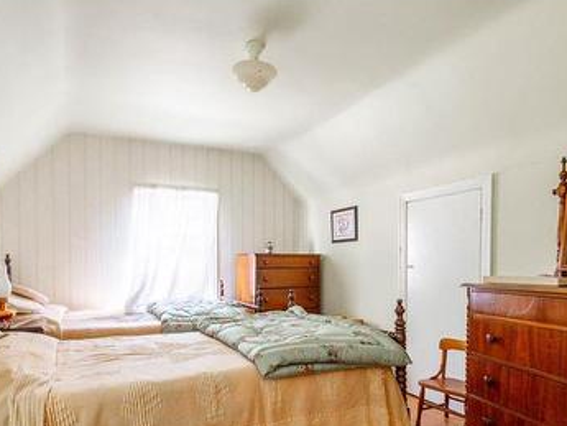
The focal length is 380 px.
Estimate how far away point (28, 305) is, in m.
2.931
